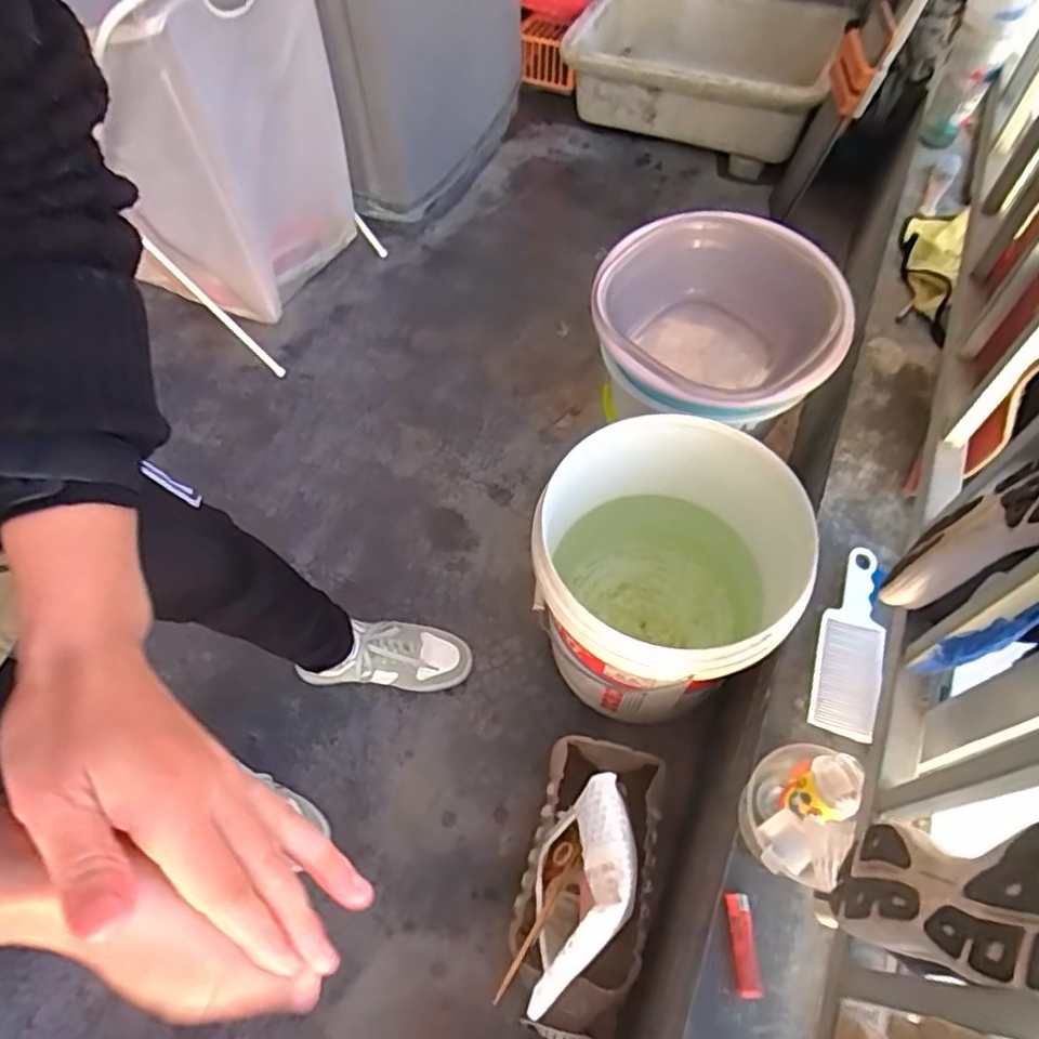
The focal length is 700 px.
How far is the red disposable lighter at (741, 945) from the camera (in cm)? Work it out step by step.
Endpoints: (736, 892), (750, 1000)
Actual span ≈ 9.7 cm
Span in pixels = √((750 − 736)² + (1000 − 892)²) = 109 px
Distance from the camera = focal length × actual span ÷ span in pixels = 700 × 9.7 ÷ 109 = 62.3 cm
